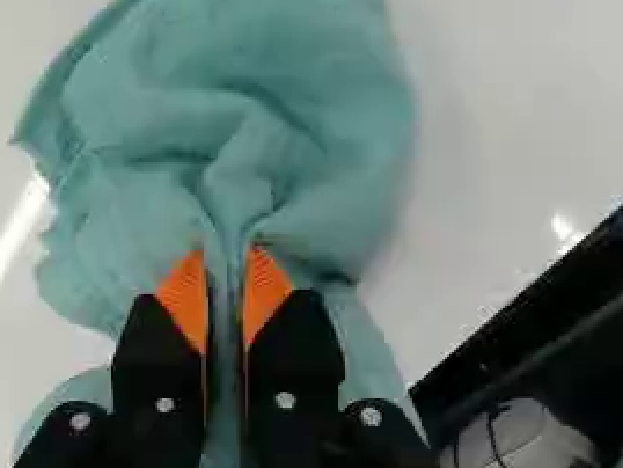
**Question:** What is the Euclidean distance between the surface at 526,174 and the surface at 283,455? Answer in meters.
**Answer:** 0.147 meters.

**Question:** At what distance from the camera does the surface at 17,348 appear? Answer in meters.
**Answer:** 0.309 meters.

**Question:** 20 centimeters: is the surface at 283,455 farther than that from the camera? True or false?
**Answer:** False.

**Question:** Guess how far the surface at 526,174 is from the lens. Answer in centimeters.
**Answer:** 22.0 centimeters.

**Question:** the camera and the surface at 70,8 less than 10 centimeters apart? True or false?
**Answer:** False.

